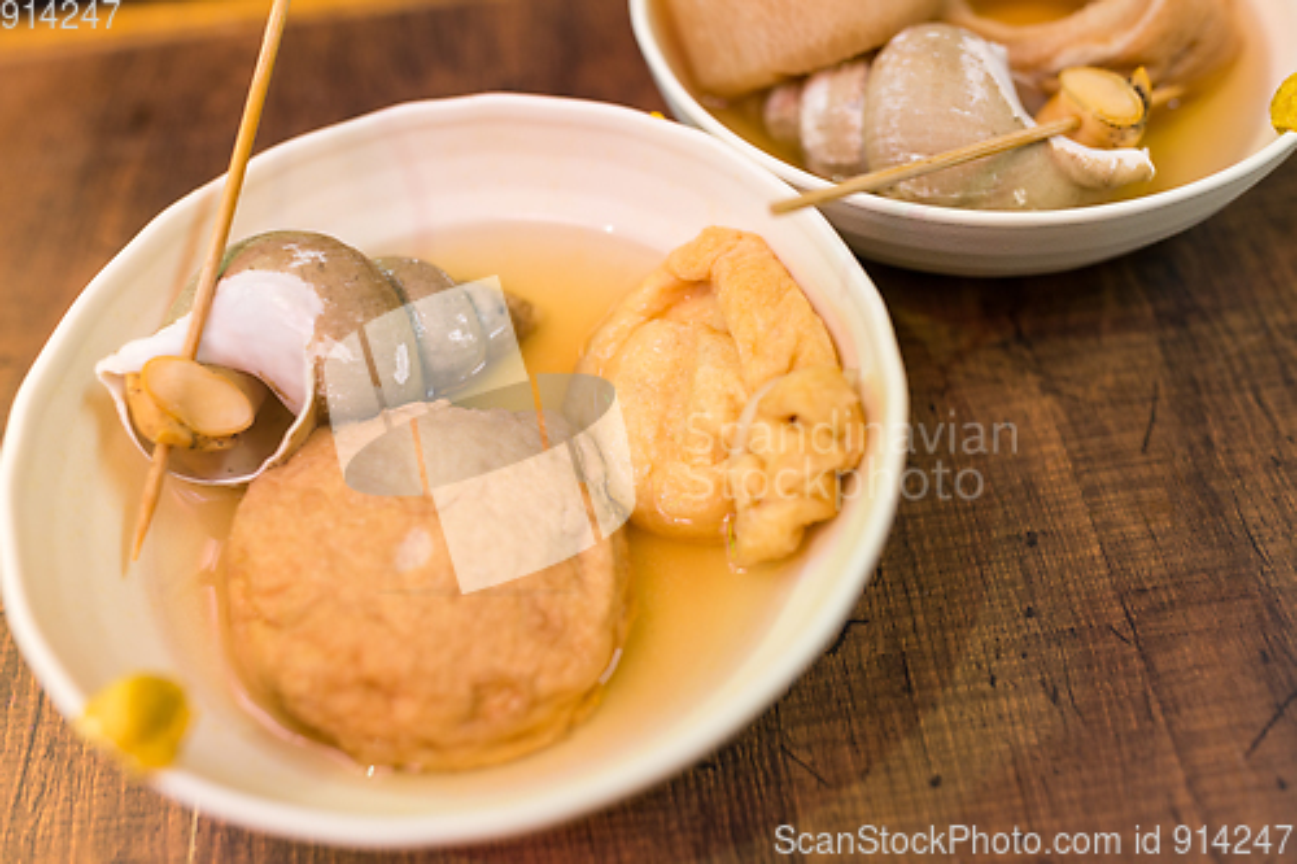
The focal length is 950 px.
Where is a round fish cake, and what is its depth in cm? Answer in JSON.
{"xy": [408, 621], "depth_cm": 16.1}
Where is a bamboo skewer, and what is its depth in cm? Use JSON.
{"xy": [953, 159], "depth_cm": 18.8}
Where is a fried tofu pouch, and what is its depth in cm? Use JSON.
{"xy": [712, 390], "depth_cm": 19.0}
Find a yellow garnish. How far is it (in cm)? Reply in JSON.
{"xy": [138, 720], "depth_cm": 14.5}
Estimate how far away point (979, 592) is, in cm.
19.0
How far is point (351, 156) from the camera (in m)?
0.223
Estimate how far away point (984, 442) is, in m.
0.209
